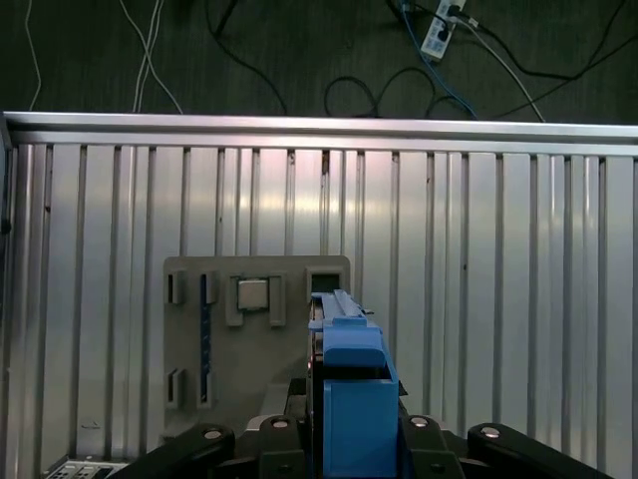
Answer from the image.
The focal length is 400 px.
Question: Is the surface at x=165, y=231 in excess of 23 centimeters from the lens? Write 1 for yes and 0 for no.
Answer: 1

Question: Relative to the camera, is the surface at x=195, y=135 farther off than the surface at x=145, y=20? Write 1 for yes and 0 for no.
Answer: 0

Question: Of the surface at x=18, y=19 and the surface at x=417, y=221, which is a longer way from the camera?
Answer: The surface at x=18, y=19.

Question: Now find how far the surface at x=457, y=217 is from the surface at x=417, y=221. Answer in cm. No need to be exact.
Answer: Around 5 centimeters.

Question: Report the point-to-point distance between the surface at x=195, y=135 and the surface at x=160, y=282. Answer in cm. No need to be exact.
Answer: Around 17 centimeters.

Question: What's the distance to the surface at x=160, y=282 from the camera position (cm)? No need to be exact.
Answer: Around 45 centimeters.

